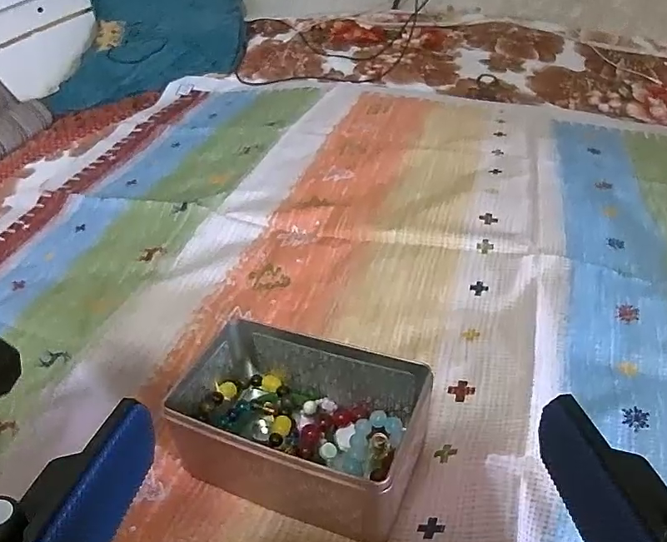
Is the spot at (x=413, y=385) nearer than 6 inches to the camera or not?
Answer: No.
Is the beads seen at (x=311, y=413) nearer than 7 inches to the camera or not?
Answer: No.
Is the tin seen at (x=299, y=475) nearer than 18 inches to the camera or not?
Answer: Yes.
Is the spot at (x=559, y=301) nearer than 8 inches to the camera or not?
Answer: No.
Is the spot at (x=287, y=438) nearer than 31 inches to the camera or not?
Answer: Yes.
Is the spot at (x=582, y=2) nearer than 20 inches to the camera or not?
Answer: No.
